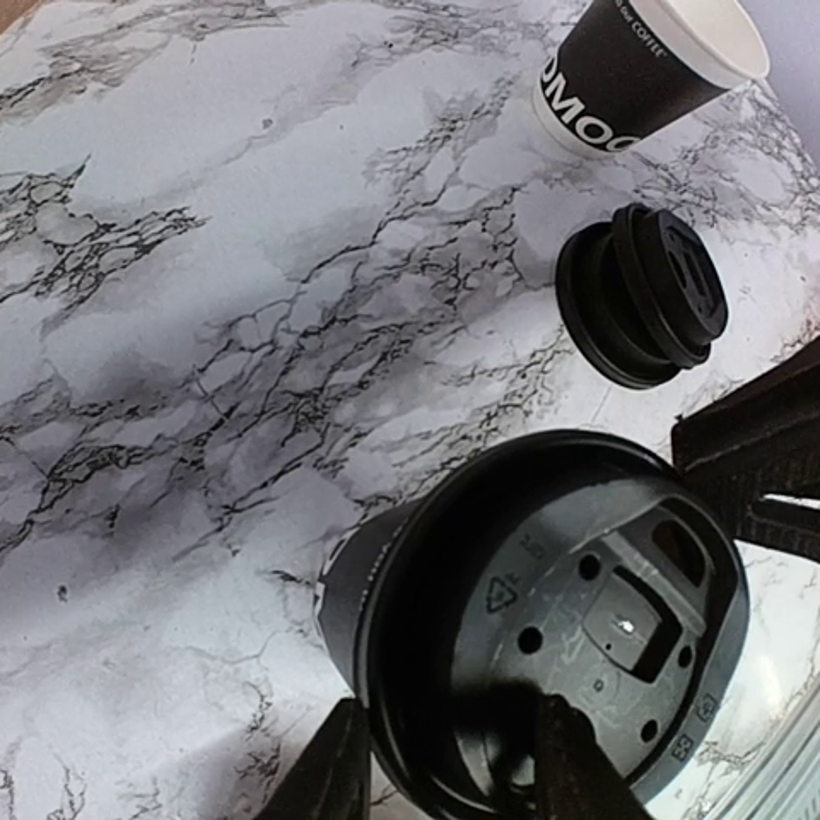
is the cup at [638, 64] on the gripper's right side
Yep.
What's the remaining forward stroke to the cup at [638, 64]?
20.4 centimeters.
